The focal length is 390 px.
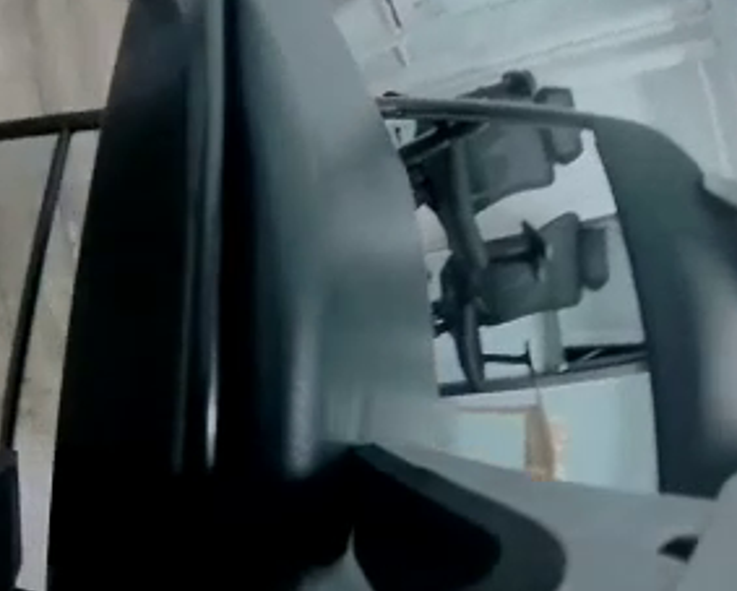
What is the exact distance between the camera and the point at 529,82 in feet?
4.090

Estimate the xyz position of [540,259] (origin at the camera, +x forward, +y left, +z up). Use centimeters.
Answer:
(157.1, -65.2, 12.8)

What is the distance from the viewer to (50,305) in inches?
14.43

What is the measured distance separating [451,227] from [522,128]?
776 mm

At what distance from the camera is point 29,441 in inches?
12.67

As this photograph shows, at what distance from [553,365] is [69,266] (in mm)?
2811

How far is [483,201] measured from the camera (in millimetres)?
1862

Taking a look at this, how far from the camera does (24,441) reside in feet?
1.035

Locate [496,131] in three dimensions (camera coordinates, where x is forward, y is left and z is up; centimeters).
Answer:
(175.7, -59.2, 69.5)

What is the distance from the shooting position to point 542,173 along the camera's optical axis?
1.897 meters

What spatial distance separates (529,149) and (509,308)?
788 mm

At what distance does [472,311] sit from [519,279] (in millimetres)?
538

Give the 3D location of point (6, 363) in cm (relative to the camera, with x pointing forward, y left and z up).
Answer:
(30.3, 38.3, -8.6)

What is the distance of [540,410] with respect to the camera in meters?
2.108

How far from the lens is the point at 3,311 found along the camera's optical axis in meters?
0.304

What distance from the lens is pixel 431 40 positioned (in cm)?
126.5
